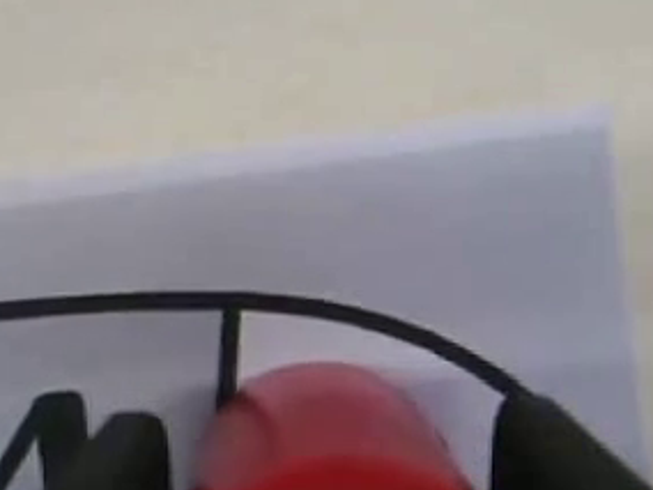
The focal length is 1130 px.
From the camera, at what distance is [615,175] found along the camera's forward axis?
14.8cm

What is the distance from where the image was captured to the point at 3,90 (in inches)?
5.88

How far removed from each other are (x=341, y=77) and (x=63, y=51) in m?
0.037

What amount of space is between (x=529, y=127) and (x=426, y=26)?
19 mm

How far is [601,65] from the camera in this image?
148 mm

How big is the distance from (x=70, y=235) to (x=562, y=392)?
0.222 ft

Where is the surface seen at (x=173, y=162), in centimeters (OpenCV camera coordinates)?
(-2.0, -1.1, 14.9)

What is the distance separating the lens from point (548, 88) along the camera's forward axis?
0.486 feet

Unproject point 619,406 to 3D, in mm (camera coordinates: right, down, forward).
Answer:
(38, 21, 149)

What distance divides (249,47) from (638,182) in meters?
0.054

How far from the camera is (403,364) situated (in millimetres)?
149

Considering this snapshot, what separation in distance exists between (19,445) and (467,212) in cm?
6.7

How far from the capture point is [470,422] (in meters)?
0.149

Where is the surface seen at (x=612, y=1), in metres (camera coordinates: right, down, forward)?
(0.037, -0.032, 0.148)

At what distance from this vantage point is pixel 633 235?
0.488 feet

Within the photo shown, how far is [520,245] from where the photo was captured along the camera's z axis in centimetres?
14.8

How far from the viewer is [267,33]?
0.488 ft

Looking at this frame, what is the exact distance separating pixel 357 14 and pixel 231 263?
3.7 centimetres
